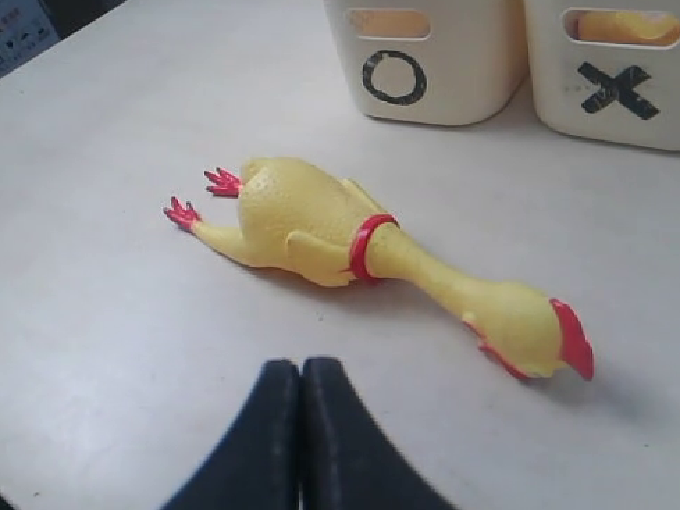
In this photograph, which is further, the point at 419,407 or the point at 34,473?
the point at 34,473

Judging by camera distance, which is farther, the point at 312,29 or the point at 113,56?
the point at 113,56

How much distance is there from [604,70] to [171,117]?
1.493 ft

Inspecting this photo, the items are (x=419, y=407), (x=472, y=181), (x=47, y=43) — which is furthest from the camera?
(x=47, y=43)

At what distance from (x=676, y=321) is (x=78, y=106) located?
2.304 ft

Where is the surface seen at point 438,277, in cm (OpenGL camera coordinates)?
(6.2, -1.4, -43.7)

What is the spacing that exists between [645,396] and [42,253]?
50.3cm

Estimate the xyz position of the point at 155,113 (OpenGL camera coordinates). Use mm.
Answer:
(-212, 163, -772)

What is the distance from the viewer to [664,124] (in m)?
0.512

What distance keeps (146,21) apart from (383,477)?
3.362ft

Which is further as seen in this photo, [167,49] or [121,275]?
[167,49]

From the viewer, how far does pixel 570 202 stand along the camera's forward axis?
517 mm

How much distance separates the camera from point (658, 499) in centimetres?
35.3

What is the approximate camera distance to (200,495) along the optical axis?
76 mm

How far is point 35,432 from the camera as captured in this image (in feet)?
1.538

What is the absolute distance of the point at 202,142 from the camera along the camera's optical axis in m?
0.701

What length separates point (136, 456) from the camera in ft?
1.434

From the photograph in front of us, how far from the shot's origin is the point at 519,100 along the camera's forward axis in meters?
0.625

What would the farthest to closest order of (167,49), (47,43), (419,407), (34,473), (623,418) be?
(47,43) → (167,49) → (34,473) → (419,407) → (623,418)

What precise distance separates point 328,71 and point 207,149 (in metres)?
0.167

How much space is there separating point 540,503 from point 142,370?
277 mm

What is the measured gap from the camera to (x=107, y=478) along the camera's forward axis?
0.430 m

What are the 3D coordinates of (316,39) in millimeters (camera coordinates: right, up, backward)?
(-28, 259, -815)
